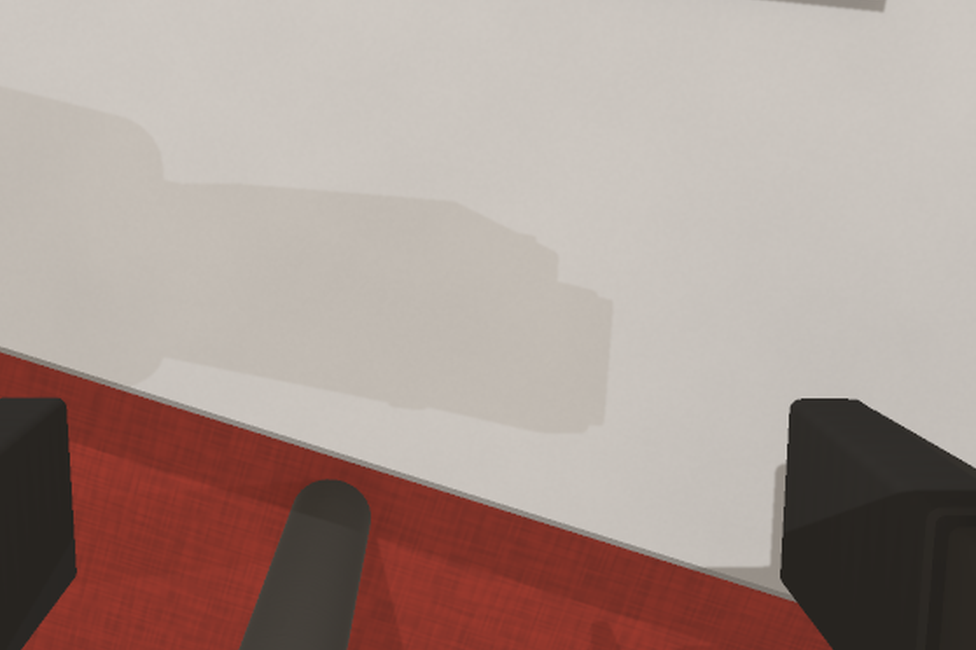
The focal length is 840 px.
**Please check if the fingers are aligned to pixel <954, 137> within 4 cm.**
nope

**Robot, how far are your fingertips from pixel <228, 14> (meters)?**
0.074

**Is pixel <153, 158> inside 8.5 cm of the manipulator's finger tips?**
yep

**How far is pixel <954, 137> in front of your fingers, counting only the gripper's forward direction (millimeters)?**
29

